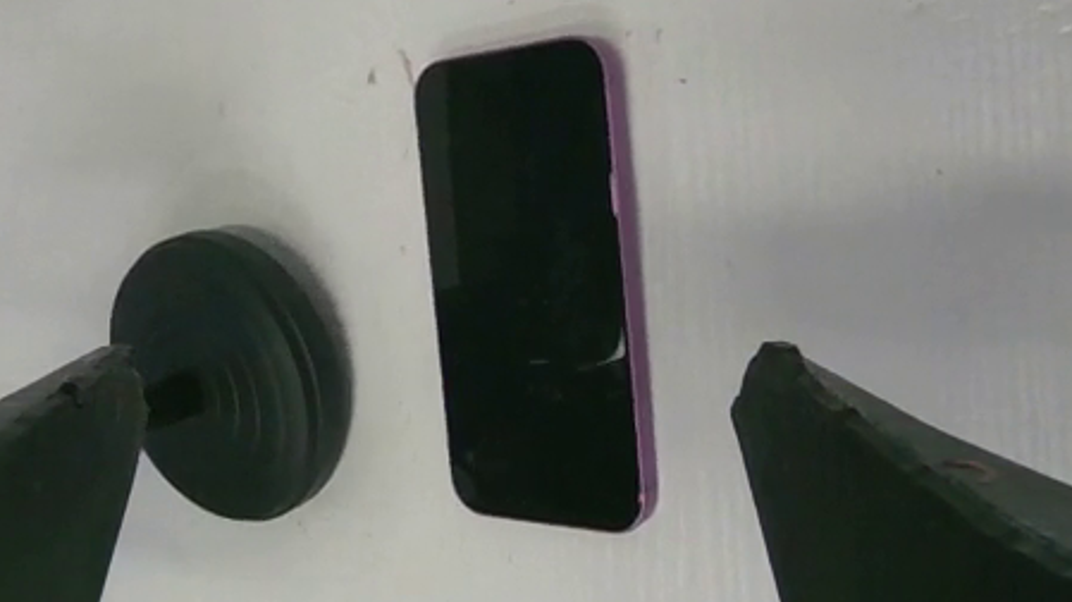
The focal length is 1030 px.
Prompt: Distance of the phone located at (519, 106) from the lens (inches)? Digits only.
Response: 12

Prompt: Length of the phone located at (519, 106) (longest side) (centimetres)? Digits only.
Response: 14

